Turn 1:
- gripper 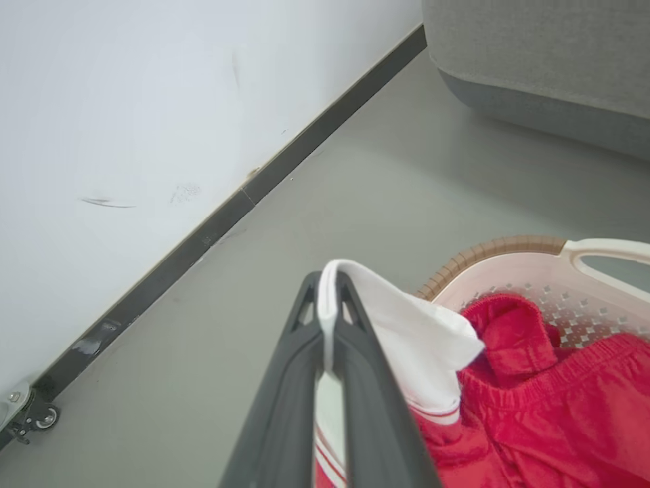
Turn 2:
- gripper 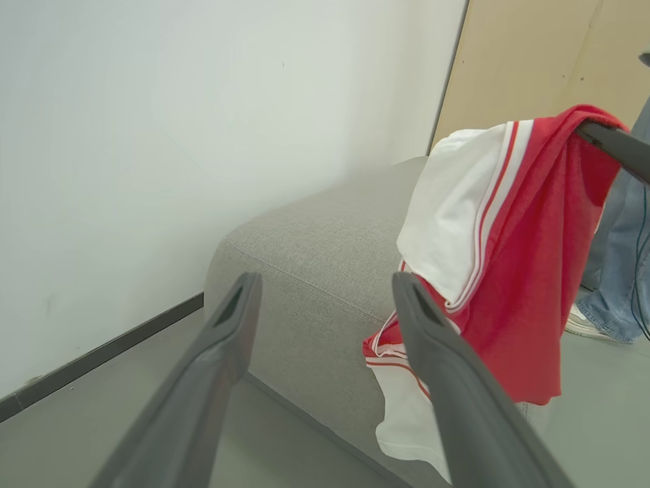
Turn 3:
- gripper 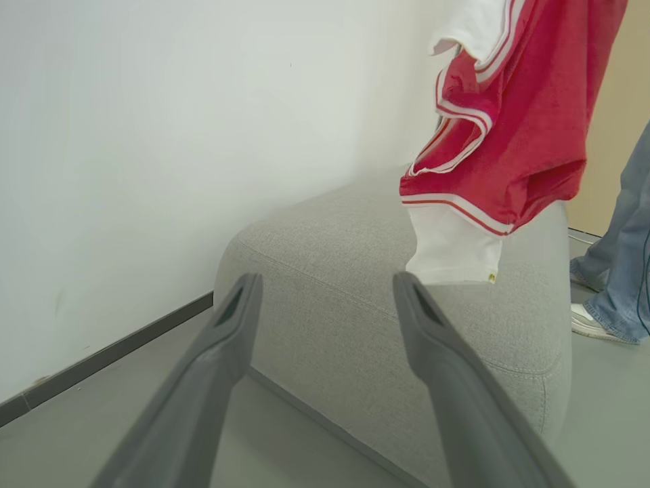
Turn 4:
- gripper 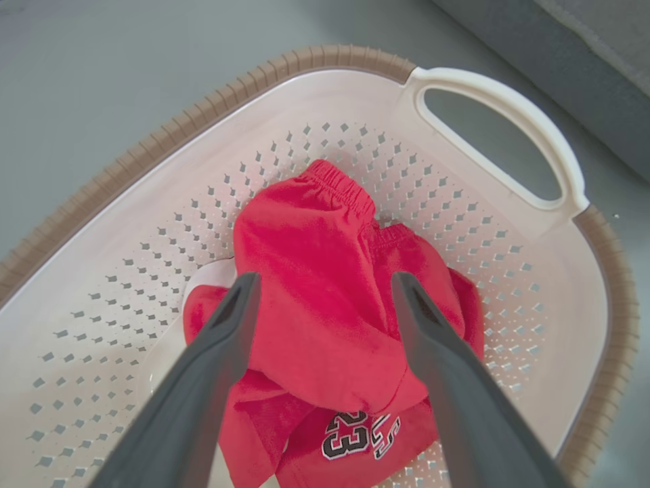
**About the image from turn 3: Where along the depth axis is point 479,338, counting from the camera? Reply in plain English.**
Approximately 403 millimeters.

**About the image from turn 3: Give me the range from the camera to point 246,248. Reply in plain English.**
Maybe 562 millimeters.

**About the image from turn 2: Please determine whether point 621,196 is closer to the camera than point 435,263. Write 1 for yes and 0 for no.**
0

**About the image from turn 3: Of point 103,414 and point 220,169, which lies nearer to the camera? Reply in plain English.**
Point 103,414 is nearer the lens.

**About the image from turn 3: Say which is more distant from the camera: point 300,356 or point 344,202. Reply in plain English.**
It's point 344,202.

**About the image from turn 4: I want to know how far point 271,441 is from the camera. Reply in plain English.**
I'd say 220 millimeters.

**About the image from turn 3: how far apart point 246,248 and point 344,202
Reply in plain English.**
Around 239 millimeters, point to point.

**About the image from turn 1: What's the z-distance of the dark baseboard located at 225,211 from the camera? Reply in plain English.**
Close to 588 millimeters.

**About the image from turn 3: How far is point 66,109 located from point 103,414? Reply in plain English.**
My estimate is 535 millimeters.

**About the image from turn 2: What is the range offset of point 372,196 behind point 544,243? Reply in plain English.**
Something like 499 millimeters.

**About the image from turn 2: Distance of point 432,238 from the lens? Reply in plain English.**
It's 246 millimeters away.

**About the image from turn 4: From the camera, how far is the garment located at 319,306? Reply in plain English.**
Estimated at 204 millimeters.

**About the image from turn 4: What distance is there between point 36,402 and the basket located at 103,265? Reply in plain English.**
Straight line: 83 millimeters.

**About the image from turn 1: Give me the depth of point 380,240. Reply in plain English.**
About 472 millimeters.

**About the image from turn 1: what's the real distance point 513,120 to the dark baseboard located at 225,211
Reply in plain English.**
467 millimeters or so.

